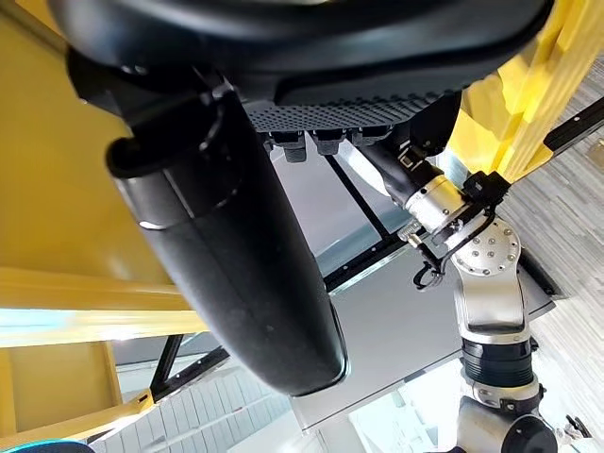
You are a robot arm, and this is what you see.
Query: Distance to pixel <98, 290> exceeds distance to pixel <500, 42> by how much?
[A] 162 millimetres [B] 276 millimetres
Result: A
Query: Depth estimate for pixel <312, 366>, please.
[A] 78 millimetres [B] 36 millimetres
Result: A
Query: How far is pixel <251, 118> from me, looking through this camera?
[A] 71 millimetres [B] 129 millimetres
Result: A
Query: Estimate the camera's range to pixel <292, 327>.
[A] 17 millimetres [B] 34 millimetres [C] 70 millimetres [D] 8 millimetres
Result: C
